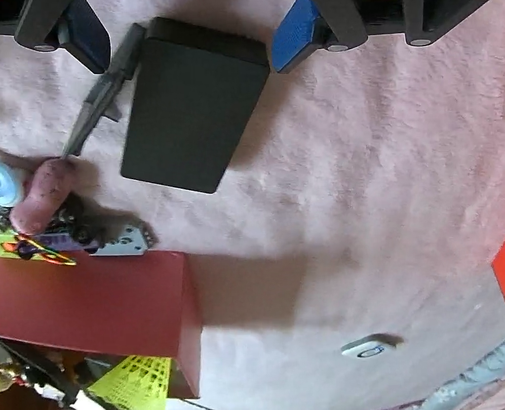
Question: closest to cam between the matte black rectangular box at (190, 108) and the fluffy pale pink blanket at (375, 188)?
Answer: The matte black rectangular box.

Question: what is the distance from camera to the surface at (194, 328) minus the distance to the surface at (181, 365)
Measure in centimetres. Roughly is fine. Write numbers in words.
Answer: Seven centimetres.

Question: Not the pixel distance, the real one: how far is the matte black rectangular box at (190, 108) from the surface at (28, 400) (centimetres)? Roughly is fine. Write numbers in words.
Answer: Two hundred twenty-three centimetres.

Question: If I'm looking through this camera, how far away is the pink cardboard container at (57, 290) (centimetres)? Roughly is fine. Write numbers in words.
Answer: Twenty-eight centimetres.

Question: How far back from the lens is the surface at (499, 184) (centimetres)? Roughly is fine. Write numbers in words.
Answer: Twenty-eight centimetres.

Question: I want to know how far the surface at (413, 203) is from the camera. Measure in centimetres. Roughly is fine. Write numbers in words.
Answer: Twenty-eight centimetres.

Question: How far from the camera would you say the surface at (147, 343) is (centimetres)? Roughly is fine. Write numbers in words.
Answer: Twenty-six centimetres.

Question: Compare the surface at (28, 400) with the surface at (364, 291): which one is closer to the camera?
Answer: The surface at (364, 291).

